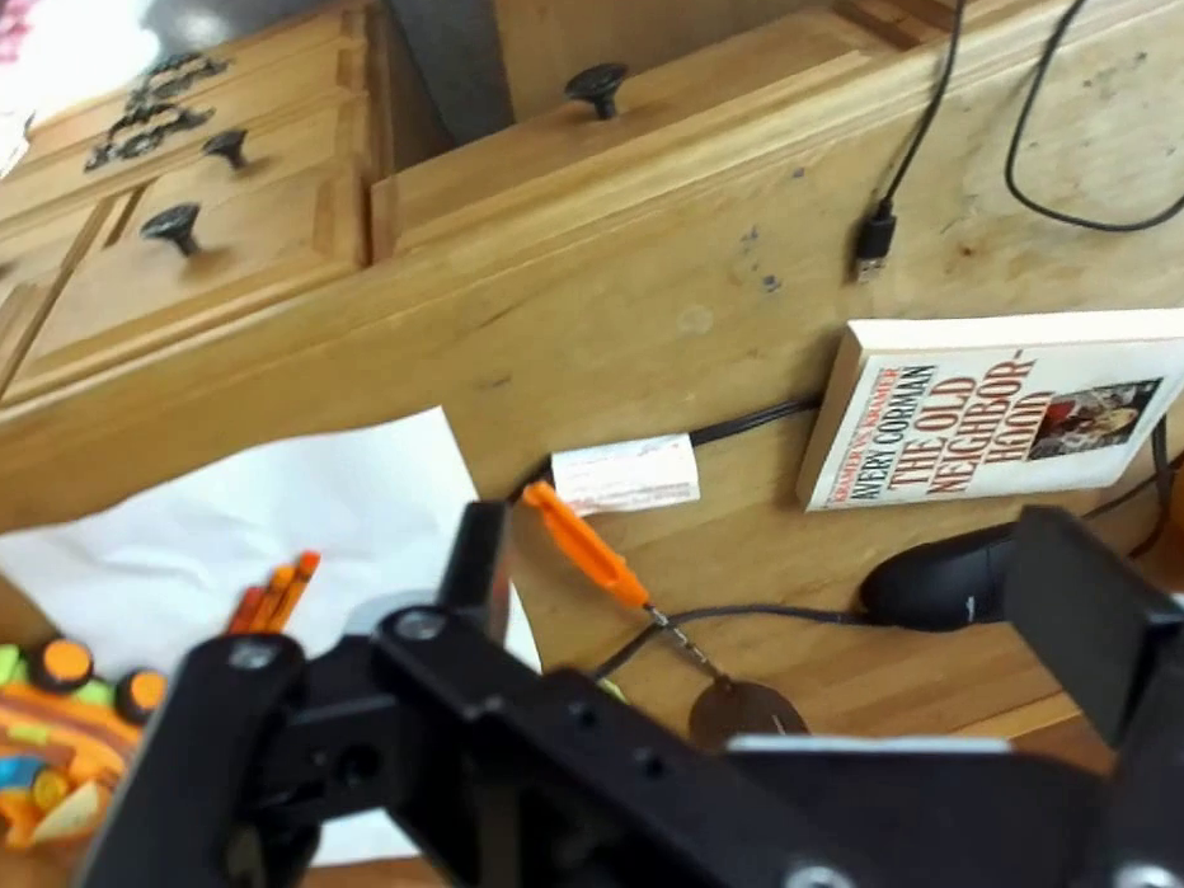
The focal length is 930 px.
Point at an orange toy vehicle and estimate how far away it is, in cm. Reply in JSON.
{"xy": [34, 748], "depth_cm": 44.4}
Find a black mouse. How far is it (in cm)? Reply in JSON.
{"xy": [935, 585], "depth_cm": 51.6}
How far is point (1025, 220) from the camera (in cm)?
41.1
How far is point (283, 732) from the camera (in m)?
0.098
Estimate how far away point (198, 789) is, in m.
0.087
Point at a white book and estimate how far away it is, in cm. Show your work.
Location: (1013, 413)
Endpoints: (816, 417), (1171, 403)
Span in pixels = sqrt((1171 - 816)**2 + (417 - 403)**2) = 355 px
Actual span ~ 18.0 cm
Distance = focal length * actual span / span in pixels = 930 * 18.0 / 355 = 47.2 cm
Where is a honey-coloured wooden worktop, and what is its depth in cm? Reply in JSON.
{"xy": [675, 328], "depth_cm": 41.1}
